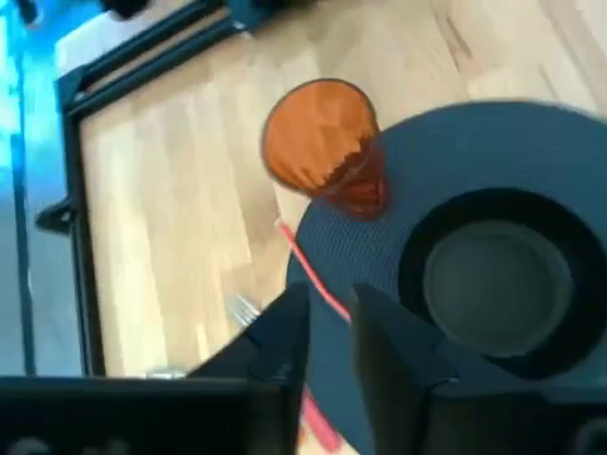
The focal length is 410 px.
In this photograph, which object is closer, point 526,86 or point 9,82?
point 526,86

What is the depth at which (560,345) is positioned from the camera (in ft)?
1.137

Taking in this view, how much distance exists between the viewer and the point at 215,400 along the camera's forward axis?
34 millimetres

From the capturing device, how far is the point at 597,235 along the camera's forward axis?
354 millimetres

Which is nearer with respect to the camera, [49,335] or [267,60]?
[267,60]

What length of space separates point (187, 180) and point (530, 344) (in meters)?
0.432

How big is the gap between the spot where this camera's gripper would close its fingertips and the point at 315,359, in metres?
0.332

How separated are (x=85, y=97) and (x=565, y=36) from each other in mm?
655

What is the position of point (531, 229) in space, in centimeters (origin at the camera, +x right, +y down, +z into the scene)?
(20.5, 0.2, 37.2)

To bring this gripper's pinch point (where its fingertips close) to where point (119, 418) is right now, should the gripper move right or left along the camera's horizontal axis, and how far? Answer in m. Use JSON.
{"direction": "left", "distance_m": 0.022}

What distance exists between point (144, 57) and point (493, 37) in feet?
1.609

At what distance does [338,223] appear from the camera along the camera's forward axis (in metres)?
0.446

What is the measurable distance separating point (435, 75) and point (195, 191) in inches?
12.69

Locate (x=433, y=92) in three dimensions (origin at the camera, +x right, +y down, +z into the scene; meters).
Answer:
(0.139, -0.145, 0.444)

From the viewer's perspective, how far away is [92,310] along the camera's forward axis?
551mm

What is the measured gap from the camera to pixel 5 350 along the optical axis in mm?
1760

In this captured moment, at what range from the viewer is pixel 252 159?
51.4cm

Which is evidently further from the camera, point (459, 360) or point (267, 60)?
point (267, 60)

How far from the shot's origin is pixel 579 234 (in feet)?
1.172

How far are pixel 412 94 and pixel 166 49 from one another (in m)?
0.376

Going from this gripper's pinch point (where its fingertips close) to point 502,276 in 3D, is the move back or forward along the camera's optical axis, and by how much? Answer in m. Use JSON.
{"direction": "forward", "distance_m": 0.264}

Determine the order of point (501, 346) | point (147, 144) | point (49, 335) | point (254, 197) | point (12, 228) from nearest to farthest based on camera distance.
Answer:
point (501, 346)
point (254, 197)
point (147, 144)
point (49, 335)
point (12, 228)

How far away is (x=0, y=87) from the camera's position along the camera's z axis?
2.154 metres

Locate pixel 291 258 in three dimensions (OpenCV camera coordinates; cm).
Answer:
(-1.4, 3.5, 46.1)

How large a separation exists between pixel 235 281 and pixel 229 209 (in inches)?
3.60

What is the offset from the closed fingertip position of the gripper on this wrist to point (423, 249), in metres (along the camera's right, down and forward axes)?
(0.110, 0.002, 0.295)

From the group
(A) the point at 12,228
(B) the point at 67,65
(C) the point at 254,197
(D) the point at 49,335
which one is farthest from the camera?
(A) the point at 12,228
